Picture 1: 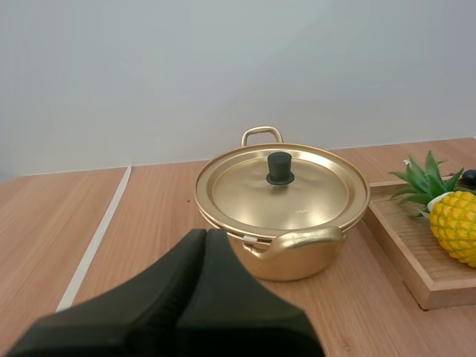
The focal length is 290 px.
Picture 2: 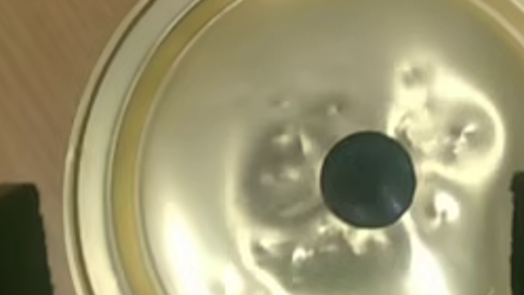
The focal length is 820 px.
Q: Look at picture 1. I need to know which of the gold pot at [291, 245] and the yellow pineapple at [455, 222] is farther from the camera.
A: I think the yellow pineapple.
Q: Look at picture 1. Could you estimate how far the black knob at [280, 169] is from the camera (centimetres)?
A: That's 27.6 centimetres.
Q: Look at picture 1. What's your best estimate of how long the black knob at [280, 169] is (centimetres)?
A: 3.3 centimetres, roughly.
